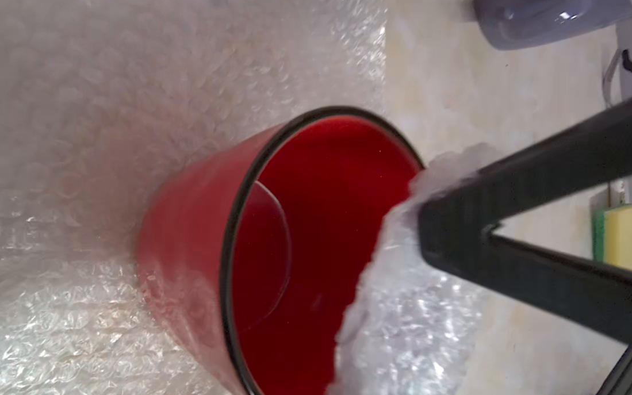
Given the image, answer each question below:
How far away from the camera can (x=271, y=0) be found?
20.2cm

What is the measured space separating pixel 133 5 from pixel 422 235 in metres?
0.139

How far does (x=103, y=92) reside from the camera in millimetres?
142

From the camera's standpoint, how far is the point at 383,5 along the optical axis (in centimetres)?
26.4

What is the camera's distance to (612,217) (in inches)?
19.47

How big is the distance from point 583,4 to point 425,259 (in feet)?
0.864

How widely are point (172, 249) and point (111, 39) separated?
0.088m

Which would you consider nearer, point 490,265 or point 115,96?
point 490,265

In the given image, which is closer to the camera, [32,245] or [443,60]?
[32,245]

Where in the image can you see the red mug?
[188, 250]

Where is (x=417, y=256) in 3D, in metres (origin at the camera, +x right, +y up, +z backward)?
(0.026, -0.015, -0.110)

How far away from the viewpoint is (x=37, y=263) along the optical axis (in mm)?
122

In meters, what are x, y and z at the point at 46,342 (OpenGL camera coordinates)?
(-0.099, -0.050, -0.122)

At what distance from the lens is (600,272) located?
10.0 cm

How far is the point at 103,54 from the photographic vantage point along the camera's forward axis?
5.62 inches

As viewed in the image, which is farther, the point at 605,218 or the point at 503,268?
the point at 605,218

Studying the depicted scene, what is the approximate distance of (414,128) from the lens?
0.927 feet
